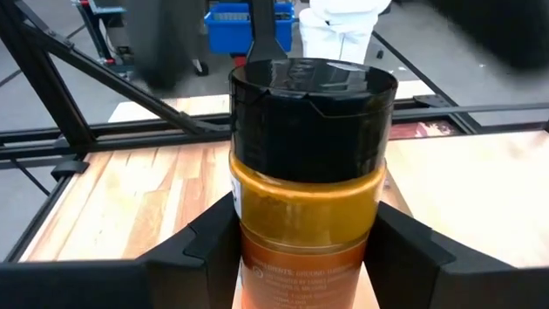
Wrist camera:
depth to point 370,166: 68 millimetres
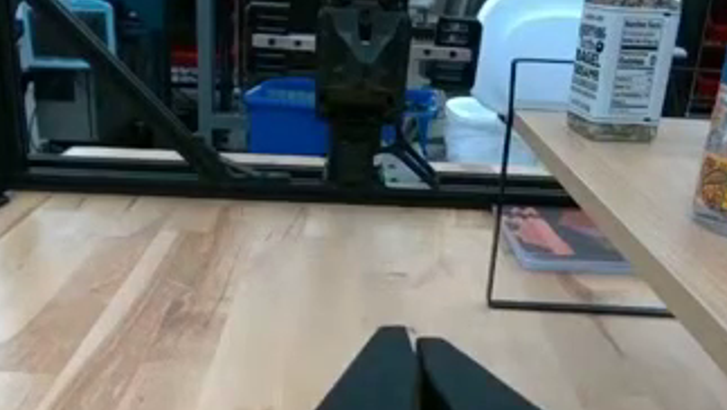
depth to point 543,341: 502 millimetres
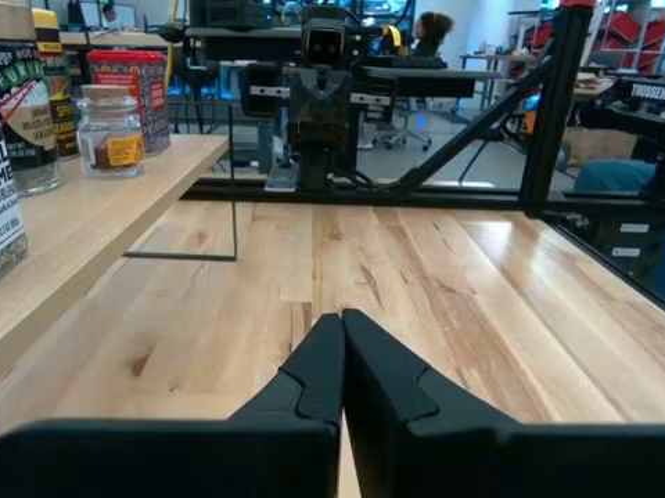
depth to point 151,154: 379 millimetres
